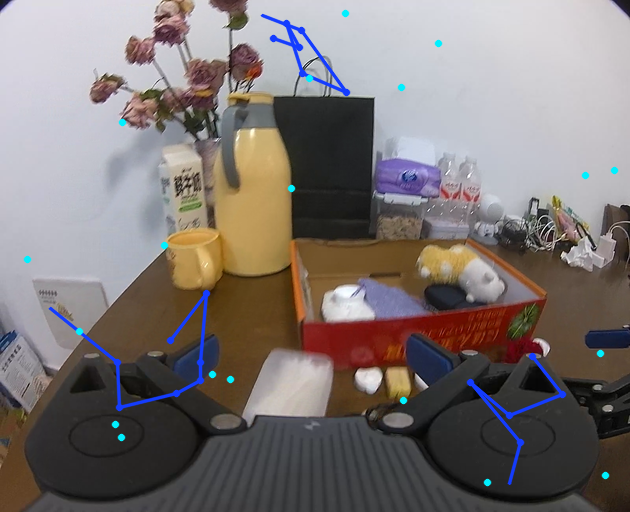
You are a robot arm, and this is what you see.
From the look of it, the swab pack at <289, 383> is 23.4cm from the camera.
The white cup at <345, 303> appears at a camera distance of 37.8cm.
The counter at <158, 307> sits 40.4cm from the camera.
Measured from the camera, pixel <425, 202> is 57.5cm away.
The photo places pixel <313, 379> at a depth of 24.1cm.
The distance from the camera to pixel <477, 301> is 36.3cm.
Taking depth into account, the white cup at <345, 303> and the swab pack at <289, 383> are 16.4cm apart.
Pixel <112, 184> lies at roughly 67.1cm from the camera.
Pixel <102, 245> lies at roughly 73.8cm from the camera.
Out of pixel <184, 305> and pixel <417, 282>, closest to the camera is pixel <184, 305>.
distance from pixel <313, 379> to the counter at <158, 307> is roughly 28.9cm
